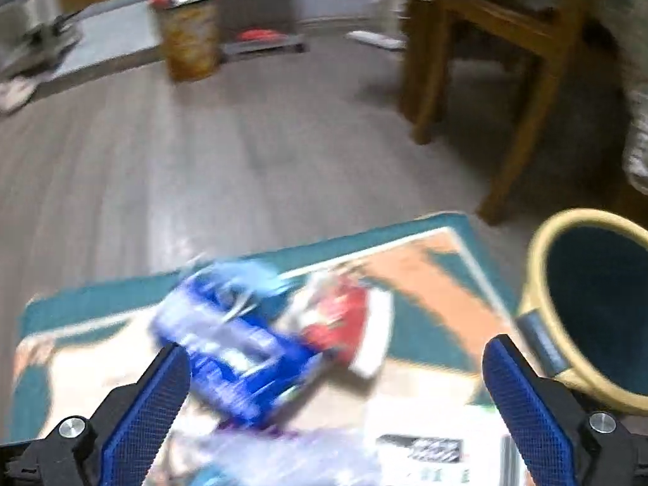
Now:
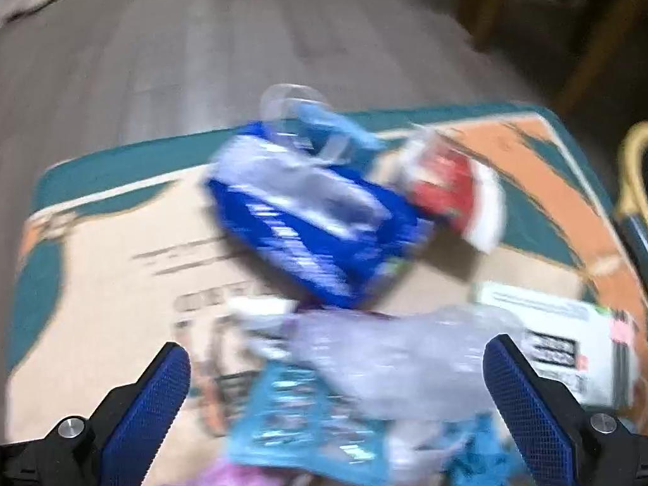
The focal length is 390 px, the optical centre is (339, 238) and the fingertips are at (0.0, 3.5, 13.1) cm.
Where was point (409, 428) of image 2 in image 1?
out of view
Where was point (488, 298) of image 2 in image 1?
[379, 411]
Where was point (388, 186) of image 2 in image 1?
[285, 331]
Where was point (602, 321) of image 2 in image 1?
[491, 419]
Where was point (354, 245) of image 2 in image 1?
[260, 379]
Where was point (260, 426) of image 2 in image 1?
out of view
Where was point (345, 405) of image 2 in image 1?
out of view
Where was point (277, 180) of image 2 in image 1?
[200, 330]
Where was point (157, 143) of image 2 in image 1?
[116, 285]
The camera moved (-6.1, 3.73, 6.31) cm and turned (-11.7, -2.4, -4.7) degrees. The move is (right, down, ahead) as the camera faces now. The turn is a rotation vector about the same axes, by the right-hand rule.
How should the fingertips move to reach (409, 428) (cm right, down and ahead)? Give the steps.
In image 1: out of view, so can't triangulate
Estimated depth ≈ 16.5 cm
Right of the camera ≈ 3.3 cm
Down from the camera ≈ 8.9 cm
From the fingertips = (right, down, depth) - fingertips = (3.3, 8.9, 16.5) - (0.0, 3.5, 13.1) = (3.3, 5.4, 3.4) cm
Between the fingers? no
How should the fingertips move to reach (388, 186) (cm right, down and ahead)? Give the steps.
In image 1: (285, 331)
Lens distortion: small
Corrected for the turn = (285, 331) rotated by (11.7, 2.4, 4.7) degrees = (299, 246)
Disparity in x = 299 - 388 = -89 px
Pixels from centre = 299 - 339 = -40 px
Depth = (focal length · move right - pixels from centre · move ahead) / disparity = (390 · (-6.1) - (-40) · 6.31) / (-89) = (-2379 - (-252.4)) / (-89) = -2126.6 / (-89) = 23.9 cm
Right of the camera = (x - centre x) · depth / focal length = (388 - 339) · 23.9 / 390 = 3.0 cm
Down from the camera = (y - centre y) · depth / focal length = (186 - 238) · 23.9 / 390 = -3.2 cm
From the fingertips = (right, down, depth) - fingertips = (3.0, -3.2, 23.9) - (0.0, 3.5, 13.1) = (3.0, -6.7, 10.8) cm
Between the fingers? no
